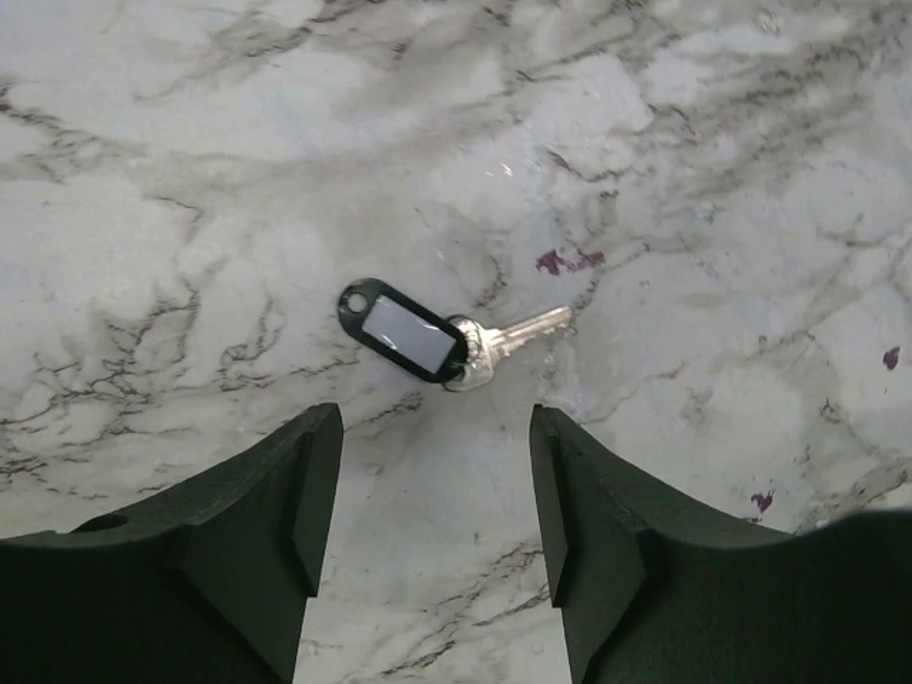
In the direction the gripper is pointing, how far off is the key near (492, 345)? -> Counting only the direction the gripper points, the key near (492, 345) is ahead of the jaw tips by 49 millimeters.
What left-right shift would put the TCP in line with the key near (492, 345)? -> I need to move sideways to line up with the key near (492, 345), and the move is 18 millimeters right.
